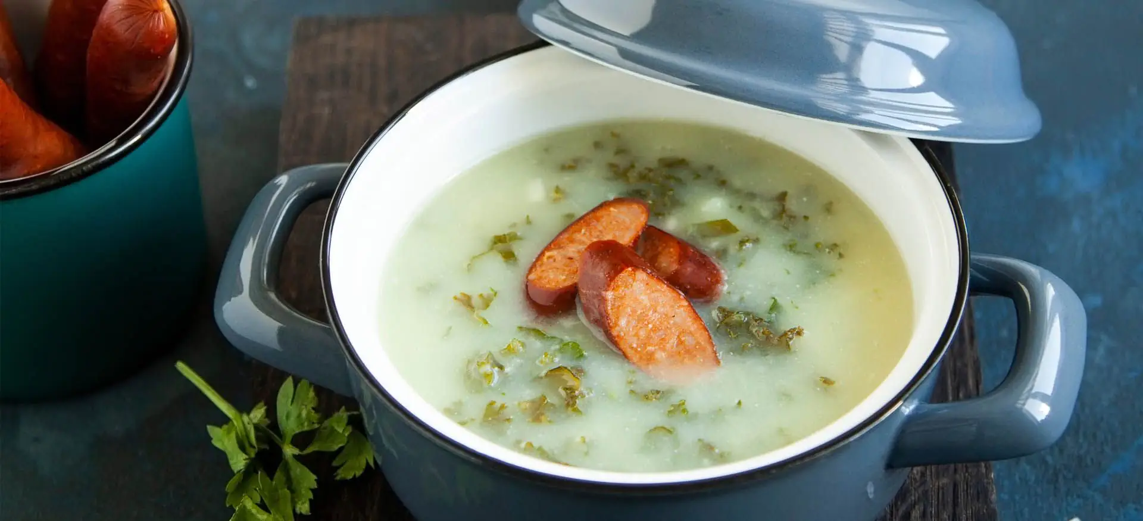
**Question:** Which of these is closer to the viewer: the white enamel rim at column 612, row 96 or the pot handle at column 259, row 278?
**Answer:** the pot handle

**Question:** What is the longest dimension of the white enamel rim at column 612, row 96? A rough figure will do.
**Answer:** 7in

**Question:** Tell me how far it is between the pot handle at column 259, row 278 and the white enamel rim at column 612, row 96. A rough figure will do.
**Answer:** 5in

